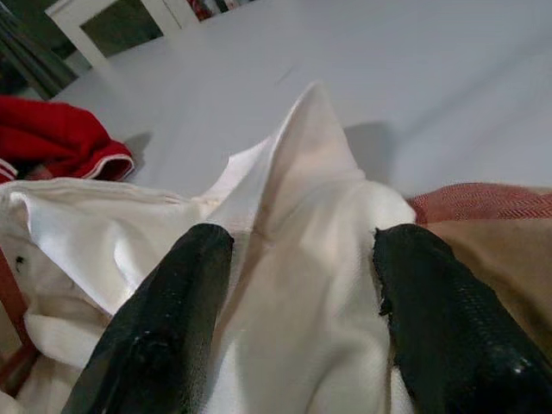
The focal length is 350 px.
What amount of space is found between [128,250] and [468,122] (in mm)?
159

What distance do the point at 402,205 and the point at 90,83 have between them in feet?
2.85

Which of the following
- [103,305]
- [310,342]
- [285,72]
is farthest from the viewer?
[285,72]

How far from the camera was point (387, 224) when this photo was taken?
0.11 metres

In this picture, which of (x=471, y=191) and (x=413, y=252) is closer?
(x=413, y=252)

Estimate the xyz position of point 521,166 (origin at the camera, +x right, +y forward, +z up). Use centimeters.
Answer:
(9.2, 12.7, 1.3)

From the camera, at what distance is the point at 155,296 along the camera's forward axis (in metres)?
0.07

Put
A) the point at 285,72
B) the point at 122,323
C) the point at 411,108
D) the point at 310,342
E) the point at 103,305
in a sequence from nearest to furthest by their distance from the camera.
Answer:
1. the point at 122,323
2. the point at 310,342
3. the point at 103,305
4. the point at 411,108
5. the point at 285,72

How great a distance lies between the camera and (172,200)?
188 millimetres

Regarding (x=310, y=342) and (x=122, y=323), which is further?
(x=310, y=342)

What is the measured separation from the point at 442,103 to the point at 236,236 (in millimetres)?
132

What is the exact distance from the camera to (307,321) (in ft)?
0.31

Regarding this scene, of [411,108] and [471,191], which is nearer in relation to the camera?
[471,191]

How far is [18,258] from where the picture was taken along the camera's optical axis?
152 mm

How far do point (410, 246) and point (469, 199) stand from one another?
50 millimetres

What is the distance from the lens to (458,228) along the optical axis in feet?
0.37

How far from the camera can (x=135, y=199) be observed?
17.8cm

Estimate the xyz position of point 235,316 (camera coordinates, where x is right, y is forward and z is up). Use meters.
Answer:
(-0.011, 0.097, -0.032)

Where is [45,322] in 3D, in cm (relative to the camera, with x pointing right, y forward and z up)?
(-9.2, 13.7, -4.8)

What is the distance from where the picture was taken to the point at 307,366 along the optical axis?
8.8cm

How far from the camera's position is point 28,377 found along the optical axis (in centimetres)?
15.2

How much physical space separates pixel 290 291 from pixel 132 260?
0.07 meters

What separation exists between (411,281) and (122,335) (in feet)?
0.20
